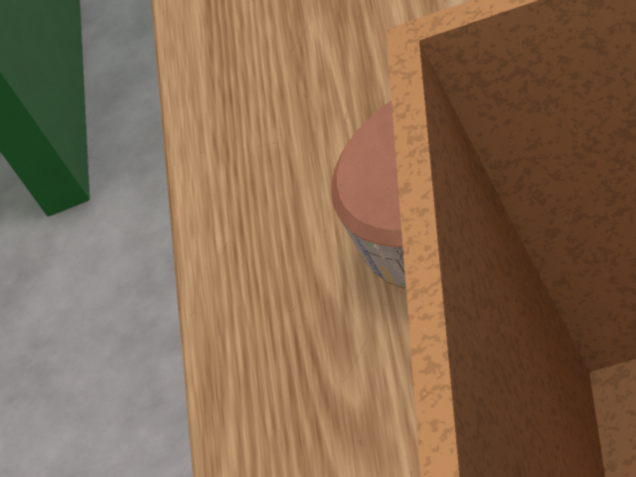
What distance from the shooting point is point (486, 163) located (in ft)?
2.338

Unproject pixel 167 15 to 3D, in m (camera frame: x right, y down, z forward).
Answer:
(-0.069, -0.103, 1.032)

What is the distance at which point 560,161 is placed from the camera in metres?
0.713

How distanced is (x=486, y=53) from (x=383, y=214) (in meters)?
0.163

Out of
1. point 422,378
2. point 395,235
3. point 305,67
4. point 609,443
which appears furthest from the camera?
point 305,67

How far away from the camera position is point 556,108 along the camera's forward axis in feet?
2.286

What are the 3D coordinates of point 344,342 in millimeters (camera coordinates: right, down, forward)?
(10, 39, 848)

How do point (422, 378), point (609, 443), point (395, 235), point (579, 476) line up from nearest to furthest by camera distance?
point (422, 378), point (579, 476), point (609, 443), point (395, 235)

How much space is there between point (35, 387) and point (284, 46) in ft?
4.072

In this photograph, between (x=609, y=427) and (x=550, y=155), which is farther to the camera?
(x=609, y=427)

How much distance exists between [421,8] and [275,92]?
2.85 inches

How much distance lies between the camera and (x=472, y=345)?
0.618m

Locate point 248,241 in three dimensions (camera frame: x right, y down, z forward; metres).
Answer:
(-0.028, 0.001, 0.907)

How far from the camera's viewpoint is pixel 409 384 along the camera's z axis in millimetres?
821

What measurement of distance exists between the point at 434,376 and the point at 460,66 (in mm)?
134

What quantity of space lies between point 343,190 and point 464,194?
0.184 meters

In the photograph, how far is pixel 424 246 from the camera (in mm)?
616

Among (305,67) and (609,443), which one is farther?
(305,67)

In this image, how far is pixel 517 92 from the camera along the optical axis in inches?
27.23

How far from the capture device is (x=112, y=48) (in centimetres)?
249.0

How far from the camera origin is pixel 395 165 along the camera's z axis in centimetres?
84.9

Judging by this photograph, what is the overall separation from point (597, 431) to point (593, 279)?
54 millimetres
